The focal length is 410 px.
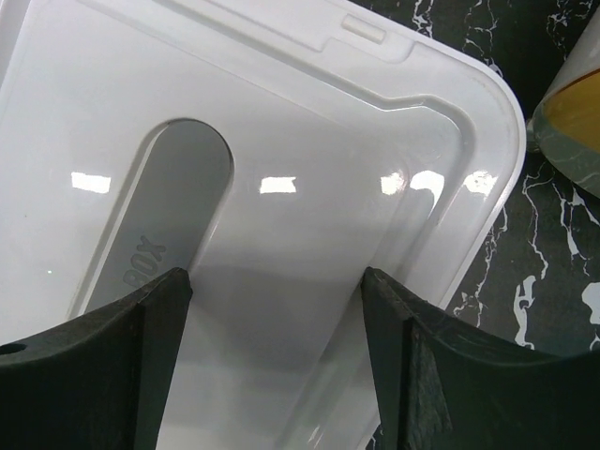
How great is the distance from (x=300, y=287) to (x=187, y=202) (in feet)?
0.172

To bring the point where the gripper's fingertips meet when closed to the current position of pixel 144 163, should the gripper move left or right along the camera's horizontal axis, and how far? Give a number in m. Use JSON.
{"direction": "left", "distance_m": 0.048}

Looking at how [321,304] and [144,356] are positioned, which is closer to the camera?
[144,356]

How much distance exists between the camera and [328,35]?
141mm

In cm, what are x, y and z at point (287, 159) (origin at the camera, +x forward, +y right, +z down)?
(14.7, -0.5, -2.3)

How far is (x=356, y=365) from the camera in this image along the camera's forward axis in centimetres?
15.4

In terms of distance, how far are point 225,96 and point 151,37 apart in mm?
35

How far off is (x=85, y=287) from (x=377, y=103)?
0.427 feet

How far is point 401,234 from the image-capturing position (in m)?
0.148

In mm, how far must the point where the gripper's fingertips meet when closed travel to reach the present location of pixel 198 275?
29

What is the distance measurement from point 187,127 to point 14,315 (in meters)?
0.104

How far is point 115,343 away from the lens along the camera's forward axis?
0.087 meters

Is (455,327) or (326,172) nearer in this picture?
(455,327)

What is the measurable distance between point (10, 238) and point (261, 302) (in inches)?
4.02

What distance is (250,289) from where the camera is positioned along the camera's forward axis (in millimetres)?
152

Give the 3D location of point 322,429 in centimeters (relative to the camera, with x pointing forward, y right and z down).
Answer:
(15.7, 0.9, 8.0)

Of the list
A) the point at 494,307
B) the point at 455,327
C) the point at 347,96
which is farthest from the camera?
the point at 494,307

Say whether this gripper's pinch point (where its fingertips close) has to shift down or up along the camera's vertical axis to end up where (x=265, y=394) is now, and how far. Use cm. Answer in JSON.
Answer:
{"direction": "down", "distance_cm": 4.6}

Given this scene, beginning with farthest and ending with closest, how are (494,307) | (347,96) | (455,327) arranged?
(494,307) → (347,96) → (455,327)

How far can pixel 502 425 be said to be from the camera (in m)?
0.056

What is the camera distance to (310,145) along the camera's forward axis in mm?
146

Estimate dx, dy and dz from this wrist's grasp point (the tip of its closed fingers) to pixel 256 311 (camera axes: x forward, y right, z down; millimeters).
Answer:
(4, -7, 14)

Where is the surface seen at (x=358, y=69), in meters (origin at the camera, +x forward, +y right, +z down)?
(0.141, 0.020, -0.054)

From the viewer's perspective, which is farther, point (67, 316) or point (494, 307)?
point (494, 307)

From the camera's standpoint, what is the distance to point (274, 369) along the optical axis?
155 millimetres

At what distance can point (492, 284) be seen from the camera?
0.294m

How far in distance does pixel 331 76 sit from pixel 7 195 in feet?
0.433
